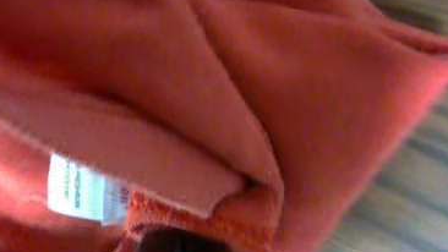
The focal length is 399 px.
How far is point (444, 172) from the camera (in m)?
0.090
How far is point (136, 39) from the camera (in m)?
0.098
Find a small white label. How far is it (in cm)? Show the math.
Location: (78, 189)
Endpoints: (79, 218), (93, 171)
Apparent size = √((93 - 79)² + (218 - 171)²) = 49 px
True size ≈ 1.3 cm
Depth = focal length · true size / apparent size = 399 · 1.3 / 49 = 10.6 cm
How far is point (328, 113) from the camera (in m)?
0.092
